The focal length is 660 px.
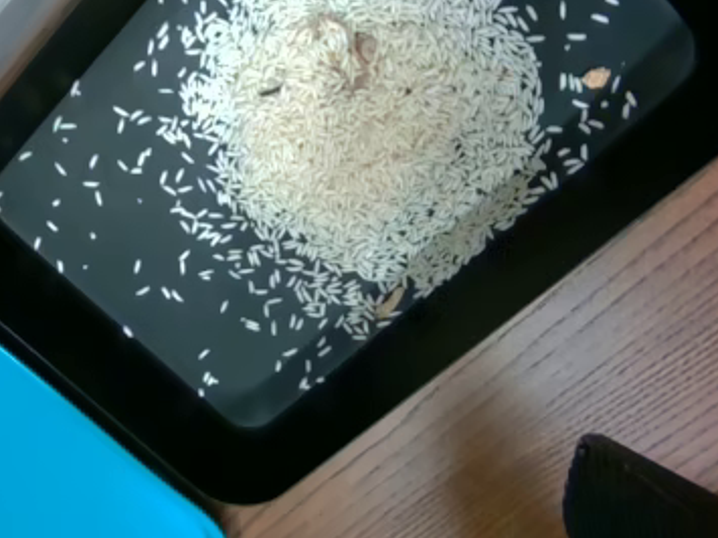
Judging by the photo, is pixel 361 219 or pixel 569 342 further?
pixel 569 342

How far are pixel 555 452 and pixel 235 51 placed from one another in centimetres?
23.2

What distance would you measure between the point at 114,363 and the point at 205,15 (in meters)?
0.15

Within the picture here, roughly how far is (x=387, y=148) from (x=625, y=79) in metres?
0.09

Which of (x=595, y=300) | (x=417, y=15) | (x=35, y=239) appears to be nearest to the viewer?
(x=417, y=15)

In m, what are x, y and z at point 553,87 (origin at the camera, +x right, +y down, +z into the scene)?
(0.073, -0.069, 0.261)

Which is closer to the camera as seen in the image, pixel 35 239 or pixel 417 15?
pixel 417 15

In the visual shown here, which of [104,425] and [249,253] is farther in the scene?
[104,425]

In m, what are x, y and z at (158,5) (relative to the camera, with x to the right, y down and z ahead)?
(-0.076, -0.101, 0.238)

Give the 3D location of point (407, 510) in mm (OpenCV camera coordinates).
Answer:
(22, 118, 337)

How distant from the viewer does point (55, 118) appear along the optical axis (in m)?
0.25

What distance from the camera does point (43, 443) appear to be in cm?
30.8

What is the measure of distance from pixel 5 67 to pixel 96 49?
39mm

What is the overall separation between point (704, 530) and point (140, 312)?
248 millimetres

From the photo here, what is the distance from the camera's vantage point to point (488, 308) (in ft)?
0.88

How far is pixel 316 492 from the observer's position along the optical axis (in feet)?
1.08

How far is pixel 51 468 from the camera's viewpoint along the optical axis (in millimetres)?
313

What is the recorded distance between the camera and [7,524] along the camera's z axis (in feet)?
1.06

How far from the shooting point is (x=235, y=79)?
0.818ft

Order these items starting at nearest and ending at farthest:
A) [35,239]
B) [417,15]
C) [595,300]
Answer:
[417,15]
[35,239]
[595,300]

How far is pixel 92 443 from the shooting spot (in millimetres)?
310

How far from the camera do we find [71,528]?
0.33 meters

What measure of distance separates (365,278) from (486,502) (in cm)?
13.3
